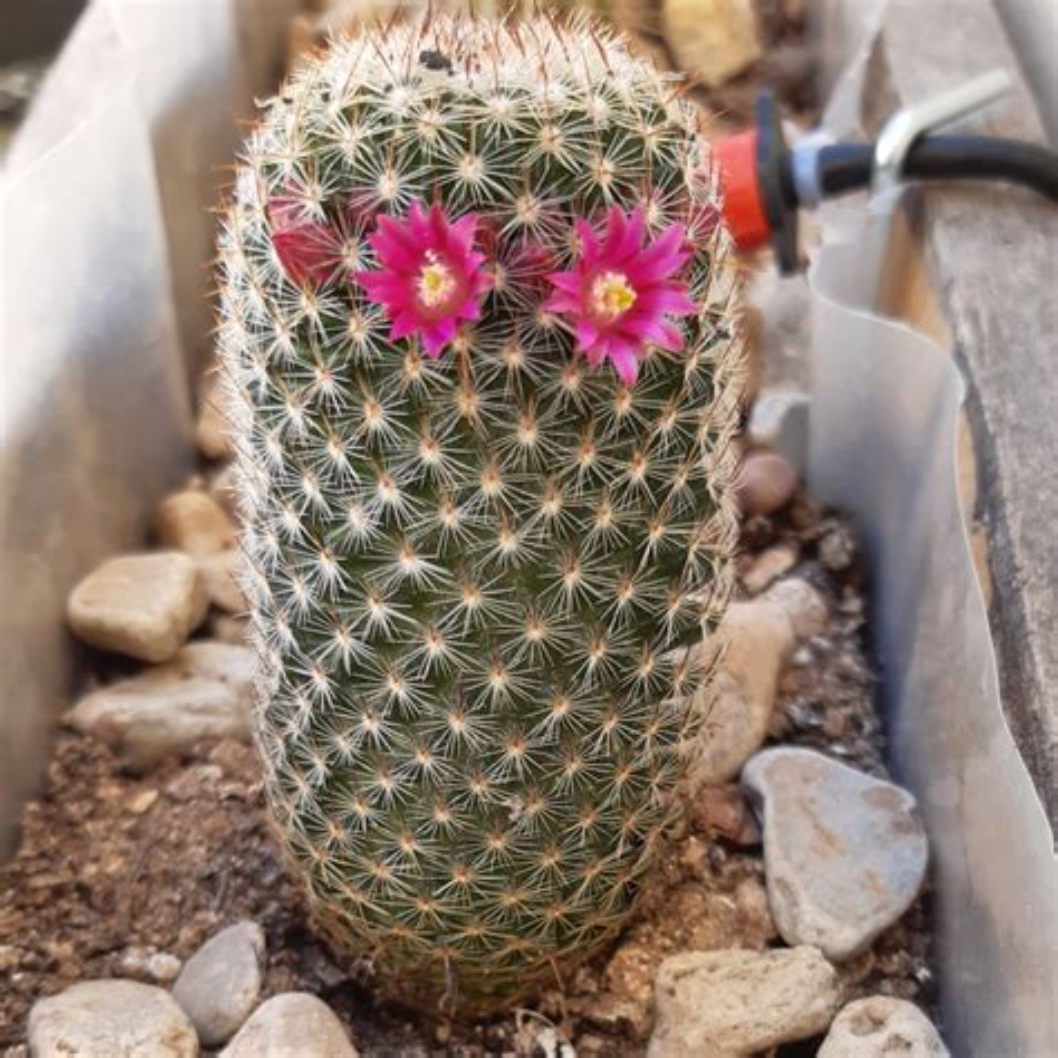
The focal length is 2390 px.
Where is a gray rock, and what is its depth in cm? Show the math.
Pixel: (835, 849)
Opposite edges: (791, 748), (873, 938)
Size in pixels = √((873 - 791)² + (938 - 748)²) = 207 px
Physical size ≈ 2.7 cm
Distance from the camera = focal length · physical size / size in pixels = 2390 · 2.7 / 207 = 31.2 cm
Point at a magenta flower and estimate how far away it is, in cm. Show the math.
Pixel: (623, 291)
Opposite edges: (621, 378), (637, 208)
Size in pixels = √((637 - 621)² + (378 - 208)²) = 171 px
Physical size ≈ 1.7 cm
Distance from the camera = focal length · physical size / size in pixels = 2390 · 1.7 / 171 = 23.8 cm
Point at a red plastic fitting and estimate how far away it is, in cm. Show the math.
Pixel: (742, 190)
Opposite edges: (735, 135), (751, 248)
Size in pixels = √((751 - 735)² + (248 - 135)²) = 114 px
Physical size ≈ 1.8 cm
Distance from the camera = focal length · physical size / size in pixels = 2390 · 1.8 / 114 = 37.7 cm
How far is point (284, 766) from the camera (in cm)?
28.5
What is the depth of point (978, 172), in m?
0.371
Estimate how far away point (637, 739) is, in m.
0.276
